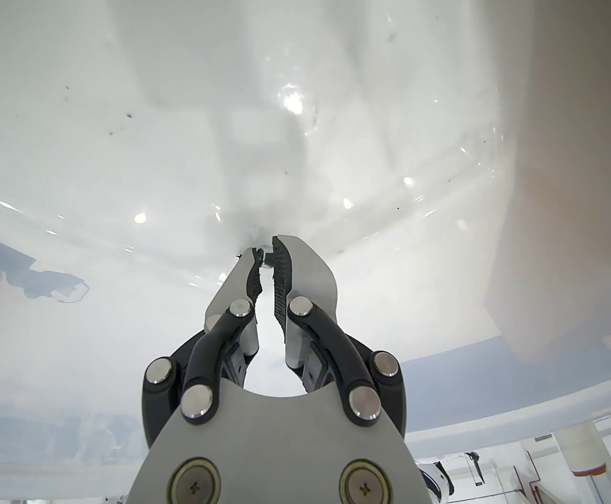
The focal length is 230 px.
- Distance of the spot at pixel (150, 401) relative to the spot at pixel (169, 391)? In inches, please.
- about 0.2 inches
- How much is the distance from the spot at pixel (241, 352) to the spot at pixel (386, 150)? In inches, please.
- about 4.0 inches
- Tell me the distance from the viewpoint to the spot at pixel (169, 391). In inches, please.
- about 2.6 inches
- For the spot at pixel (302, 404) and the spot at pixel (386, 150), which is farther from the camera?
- the spot at pixel (386, 150)
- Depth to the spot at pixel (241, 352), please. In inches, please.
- about 3.3 inches
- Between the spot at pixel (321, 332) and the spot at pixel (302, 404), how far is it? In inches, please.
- about 0.9 inches
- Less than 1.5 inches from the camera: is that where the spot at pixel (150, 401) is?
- no
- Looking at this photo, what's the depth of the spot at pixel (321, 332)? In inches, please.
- about 3.1 inches
